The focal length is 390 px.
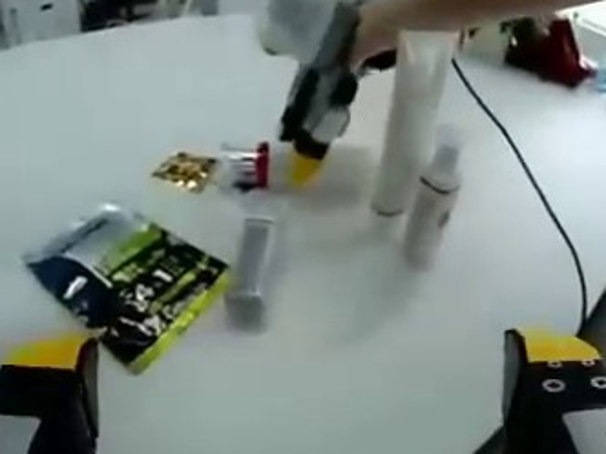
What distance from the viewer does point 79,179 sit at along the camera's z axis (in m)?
0.379

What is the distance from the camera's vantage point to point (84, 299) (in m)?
0.265

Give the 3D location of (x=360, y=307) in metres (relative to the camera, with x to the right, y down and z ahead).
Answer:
(0.044, 0.063, 0.296)

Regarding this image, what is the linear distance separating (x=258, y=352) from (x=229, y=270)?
3.11 inches

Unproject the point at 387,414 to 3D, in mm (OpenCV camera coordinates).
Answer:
(54, 125, 228)

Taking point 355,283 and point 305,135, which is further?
point 305,135

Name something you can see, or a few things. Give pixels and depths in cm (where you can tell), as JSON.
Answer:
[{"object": "black cable", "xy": [528, 179]}, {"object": "smaller white bottle", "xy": [433, 201], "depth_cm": 28.8}, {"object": "tall white tube", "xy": [411, 113], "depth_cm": 27.0}, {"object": "red-collared bottle", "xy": [249, 166], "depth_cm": 38.7}, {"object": "round white table", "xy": [165, 88], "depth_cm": 58.8}, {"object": "green sachet", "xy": [128, 281], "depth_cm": 28.6}]

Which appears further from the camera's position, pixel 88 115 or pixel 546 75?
pixel 546 75

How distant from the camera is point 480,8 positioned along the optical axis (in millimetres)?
237

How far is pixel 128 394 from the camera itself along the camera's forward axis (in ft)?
0.718

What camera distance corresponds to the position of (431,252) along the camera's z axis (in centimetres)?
32.4

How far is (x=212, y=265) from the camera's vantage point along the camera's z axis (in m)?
0.313

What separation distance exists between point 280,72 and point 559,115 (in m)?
0.605

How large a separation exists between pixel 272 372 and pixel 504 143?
0.497 metres

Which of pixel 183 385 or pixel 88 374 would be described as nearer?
pixel 88 374

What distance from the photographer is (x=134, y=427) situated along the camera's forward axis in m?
0.202

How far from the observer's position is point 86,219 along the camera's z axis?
33.4 centimetres

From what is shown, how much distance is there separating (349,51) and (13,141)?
468 mm
